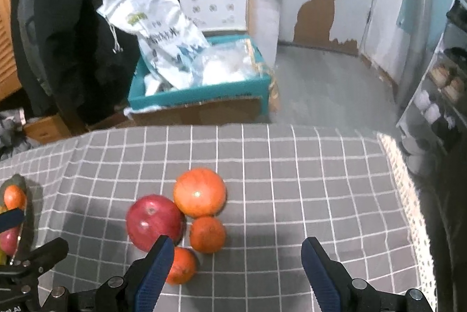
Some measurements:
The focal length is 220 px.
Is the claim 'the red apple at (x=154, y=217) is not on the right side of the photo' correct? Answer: yes
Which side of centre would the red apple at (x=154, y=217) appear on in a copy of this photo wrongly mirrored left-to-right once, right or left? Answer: right
